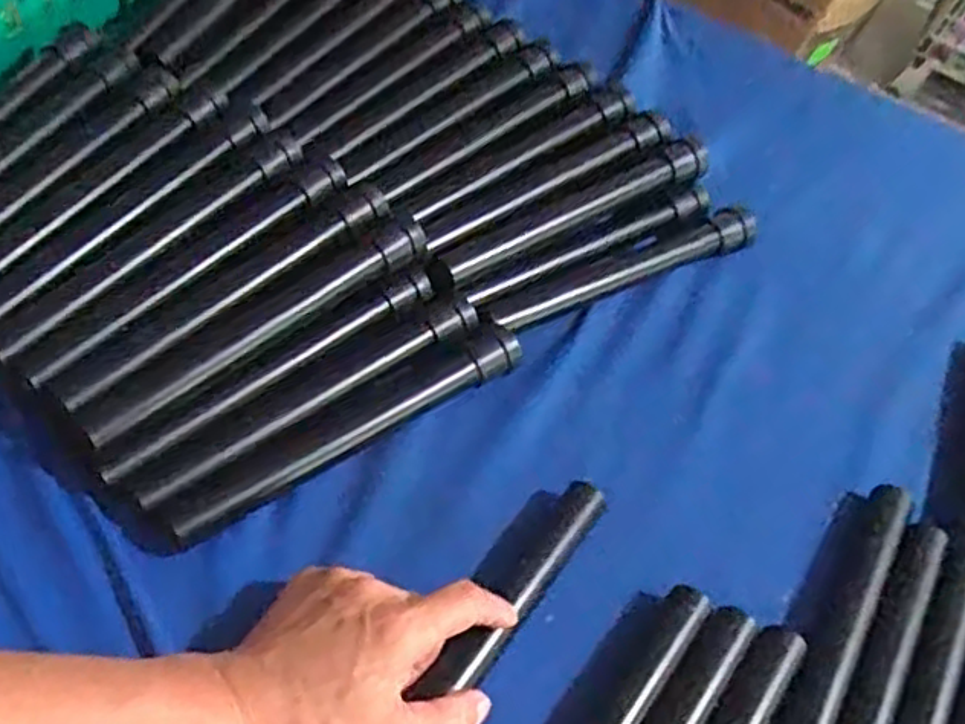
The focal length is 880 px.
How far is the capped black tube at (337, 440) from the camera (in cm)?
52.7
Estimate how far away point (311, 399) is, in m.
0.510
